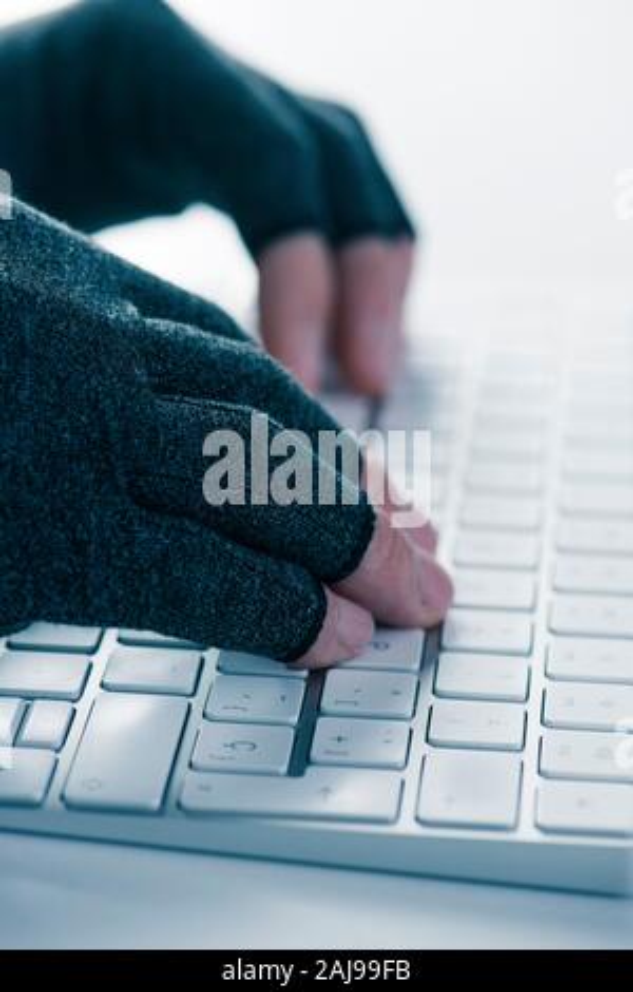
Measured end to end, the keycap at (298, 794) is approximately three centimetres.
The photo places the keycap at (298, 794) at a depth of thirty-three centimetres.
